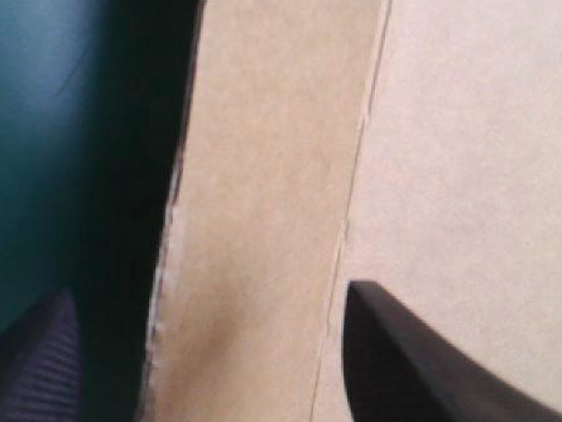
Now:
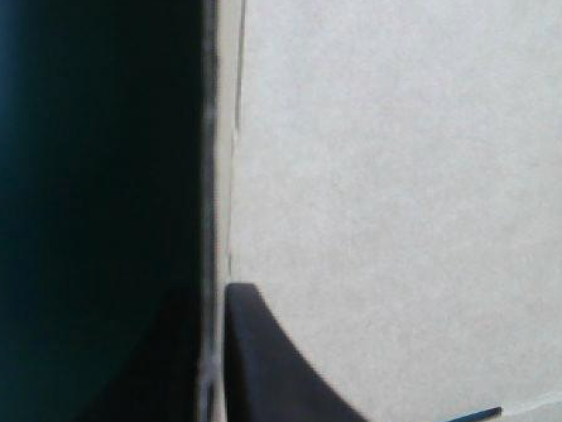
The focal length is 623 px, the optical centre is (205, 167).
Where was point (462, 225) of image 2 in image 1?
[548, 236]
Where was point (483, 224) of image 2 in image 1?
out of view
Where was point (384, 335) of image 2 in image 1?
[469, 326]
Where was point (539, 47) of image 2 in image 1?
out of view
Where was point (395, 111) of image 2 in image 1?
[501, 122]
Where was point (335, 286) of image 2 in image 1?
[431, 270]
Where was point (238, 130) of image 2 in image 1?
[369, 116]
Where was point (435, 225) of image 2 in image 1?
[524, 231]
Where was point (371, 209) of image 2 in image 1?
[471, 206]
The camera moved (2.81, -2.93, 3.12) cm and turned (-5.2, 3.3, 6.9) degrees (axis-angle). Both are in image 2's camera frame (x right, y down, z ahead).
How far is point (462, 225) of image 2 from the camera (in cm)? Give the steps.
Same point in image 1: (548, 236)
Lens distortion: small
Without the rotation = (548, 236) rotated by (5.2, -3.3, -6.9) degrees = (504, 140)
Disparity in y = 140 - 225 = -85 px
Pixels from centre = 140 - 167 = -27 px
Depth = (focal length · move down - pixels from centre · move ahead) / disparity = (623 · (-2.93) - (-27) · 3.12) / (-85) = (-1825.39 - (-84.24)) / (-85) = -1741.15 / (-85) = 20.5 cm
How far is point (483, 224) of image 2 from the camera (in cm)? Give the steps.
Same point in image 1: out of view, so can't triangulate
Depth ≈ 21.0 cm
